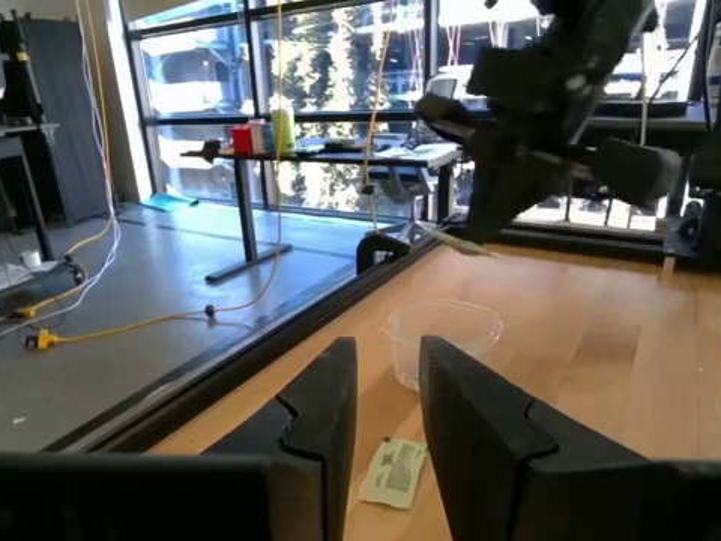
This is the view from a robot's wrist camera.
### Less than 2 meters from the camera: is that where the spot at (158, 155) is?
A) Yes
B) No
B)

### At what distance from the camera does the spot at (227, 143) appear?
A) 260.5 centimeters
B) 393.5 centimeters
A)

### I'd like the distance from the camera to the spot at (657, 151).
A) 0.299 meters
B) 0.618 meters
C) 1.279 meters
A)

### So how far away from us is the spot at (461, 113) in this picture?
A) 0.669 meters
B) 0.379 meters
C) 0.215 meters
B)

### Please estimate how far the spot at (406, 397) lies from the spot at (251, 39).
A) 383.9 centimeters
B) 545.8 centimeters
A)

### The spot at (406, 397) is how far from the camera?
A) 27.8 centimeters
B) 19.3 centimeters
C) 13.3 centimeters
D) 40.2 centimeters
D)

